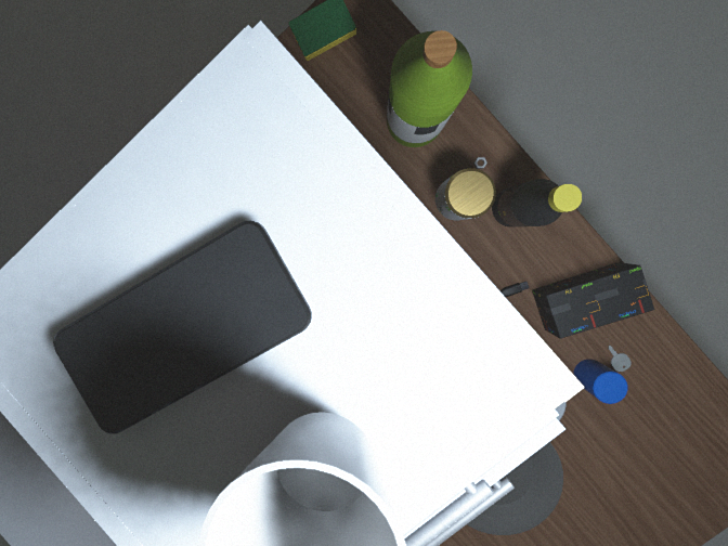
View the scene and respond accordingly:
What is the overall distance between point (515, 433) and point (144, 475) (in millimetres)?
218

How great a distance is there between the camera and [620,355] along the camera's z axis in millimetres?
825

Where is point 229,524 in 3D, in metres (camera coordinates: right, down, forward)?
(-0.061, 0.114, 0.230)

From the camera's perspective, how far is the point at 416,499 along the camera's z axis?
0.297 meters

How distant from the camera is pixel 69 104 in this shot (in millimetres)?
1474

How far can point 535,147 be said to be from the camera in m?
1.461

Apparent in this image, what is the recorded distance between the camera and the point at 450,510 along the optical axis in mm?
355

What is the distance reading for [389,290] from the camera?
0.288m

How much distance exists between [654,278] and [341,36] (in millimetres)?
1152

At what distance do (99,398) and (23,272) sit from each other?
0.289 feet

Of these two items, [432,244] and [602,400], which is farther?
[602,400]

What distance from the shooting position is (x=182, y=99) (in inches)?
11.09

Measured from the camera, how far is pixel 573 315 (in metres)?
0.755

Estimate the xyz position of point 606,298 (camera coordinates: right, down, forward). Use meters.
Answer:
(0.337, 0.036, 0.752)

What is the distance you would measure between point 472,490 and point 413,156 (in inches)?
22.10

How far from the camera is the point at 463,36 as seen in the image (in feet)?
4.726

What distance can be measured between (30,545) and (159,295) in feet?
2.281

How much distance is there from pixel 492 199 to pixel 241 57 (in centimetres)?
47.5

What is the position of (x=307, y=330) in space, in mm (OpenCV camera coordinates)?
(-33, 33, 291)
